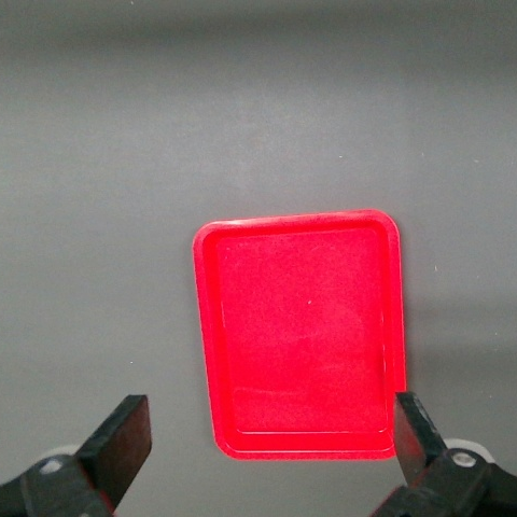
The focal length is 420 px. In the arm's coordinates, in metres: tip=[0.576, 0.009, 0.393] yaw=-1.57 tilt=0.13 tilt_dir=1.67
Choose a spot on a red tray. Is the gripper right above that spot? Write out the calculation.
Red tray: pixel (299, 291)
Spot straight below the gripper: (330, 279)
Error right in the picture ≈ -0.041 m
Error up in the picture ≈ -0.017 m
Picture right, in the arm's axes = (cos(yaw), sin(yaw)) = (cos(-1.57), sin(-1.57)) = (0.001, -1.000)
Picture up, in the arm's axes = (-sin(yaw), cos(yaw)) = (1.000, 0.001)
Move = error right × picture right + error up × picture up = -0.041 × (0.001, -1.000) + (-0.017) × (1.000, 0.001) = (-0.017, 0.041) m
New position = tip + move = (0.576, 0.009) + (-0.017, 0.041) = (0.559, 0.050) m
Distance to move = √((-0.017)² + 0.041²) = 0.044 m
Lined up (within 0.02 m)? 0.044 ≥ 0.02, so no
